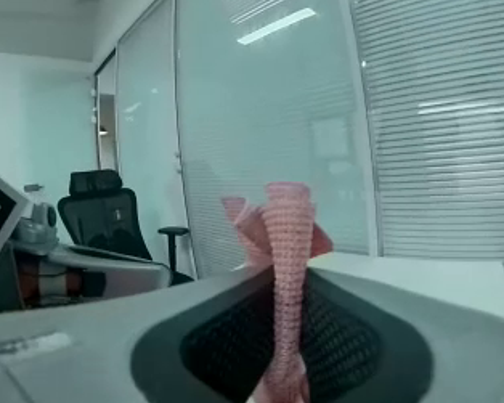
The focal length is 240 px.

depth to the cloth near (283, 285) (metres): 0.10
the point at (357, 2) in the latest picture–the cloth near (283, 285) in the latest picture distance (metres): 0.93
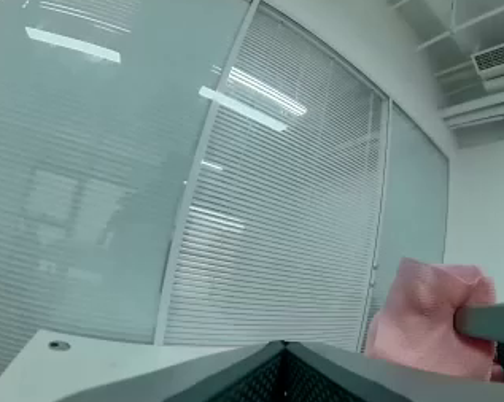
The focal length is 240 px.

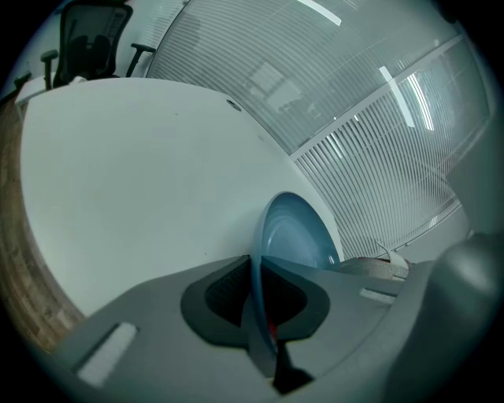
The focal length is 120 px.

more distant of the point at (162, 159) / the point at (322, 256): point at (322, 256)
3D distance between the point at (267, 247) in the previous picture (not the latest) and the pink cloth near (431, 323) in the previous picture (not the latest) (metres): 0.85
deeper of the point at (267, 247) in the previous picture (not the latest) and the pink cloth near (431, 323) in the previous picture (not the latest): point at (267, 247) in the previous picture (not the latest)
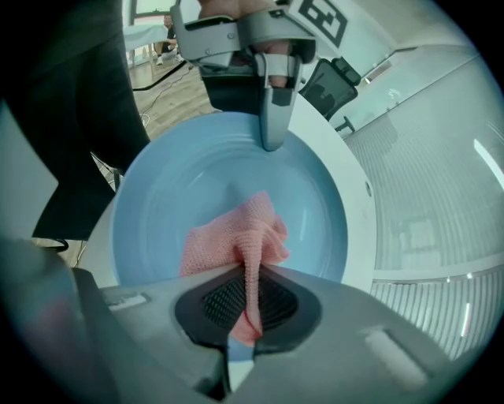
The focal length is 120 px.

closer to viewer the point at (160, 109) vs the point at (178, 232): point at (178, 232)
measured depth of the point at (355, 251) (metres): 0.21
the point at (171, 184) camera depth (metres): 0.10
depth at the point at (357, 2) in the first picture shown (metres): 0.59
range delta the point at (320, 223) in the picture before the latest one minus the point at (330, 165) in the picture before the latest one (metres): -0.27
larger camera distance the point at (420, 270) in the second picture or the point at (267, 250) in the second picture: point at (267, 250) in the second picture
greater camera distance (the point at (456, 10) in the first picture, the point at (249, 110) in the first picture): point at (249, 110) in the first picture
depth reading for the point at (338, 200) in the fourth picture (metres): 0.16
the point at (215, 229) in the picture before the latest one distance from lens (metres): 0.11
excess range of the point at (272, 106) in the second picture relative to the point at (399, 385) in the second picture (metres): 1.04
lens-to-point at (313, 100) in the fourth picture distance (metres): 0.94
